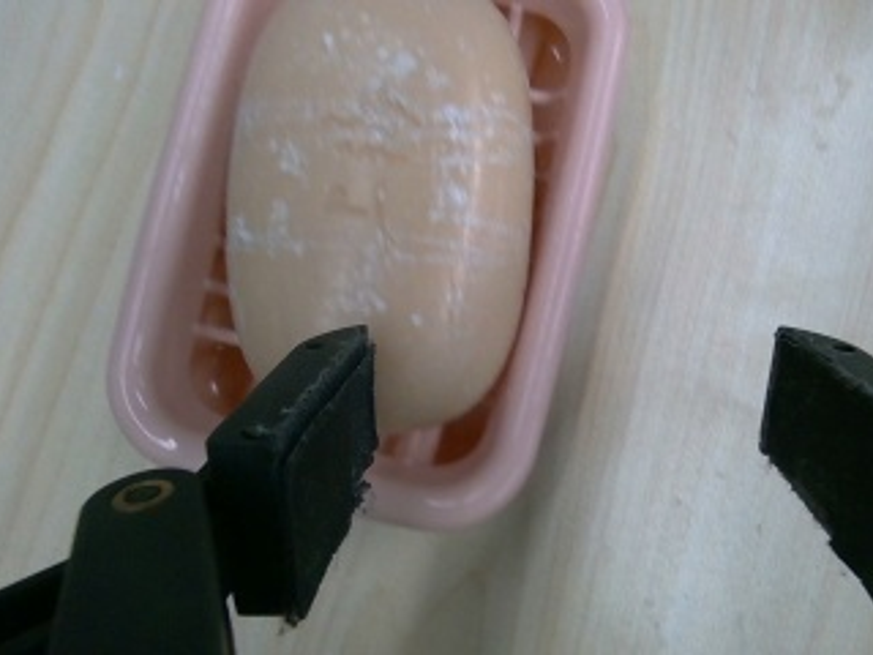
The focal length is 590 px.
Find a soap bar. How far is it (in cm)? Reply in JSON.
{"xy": [380, 211], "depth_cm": 10.3}
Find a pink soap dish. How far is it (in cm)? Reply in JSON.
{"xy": [448, 473], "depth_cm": 11.6}
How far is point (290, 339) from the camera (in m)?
0.10
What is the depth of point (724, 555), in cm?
14.6
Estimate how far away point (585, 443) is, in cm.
14.6
